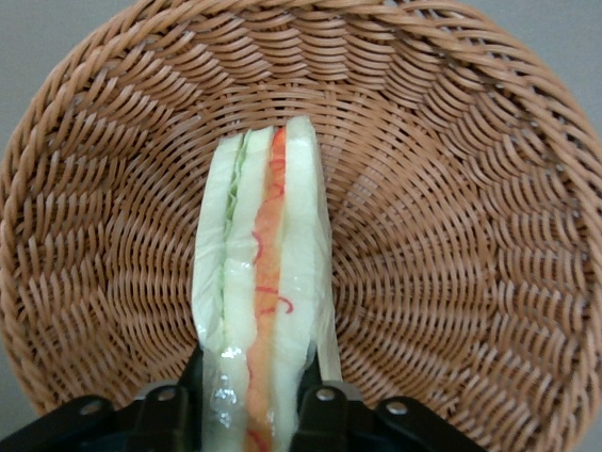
**Question:** Depth check: is the sandwich @ (262, 288) in front of the point at (381, 429) from the camera's point of view?
**Answer:** No

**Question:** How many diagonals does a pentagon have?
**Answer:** A pentagon has five diagonals.

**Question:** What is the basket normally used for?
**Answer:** Holding or carrying things

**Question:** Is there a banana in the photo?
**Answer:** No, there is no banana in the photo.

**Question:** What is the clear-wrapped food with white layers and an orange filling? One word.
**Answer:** Sandwich

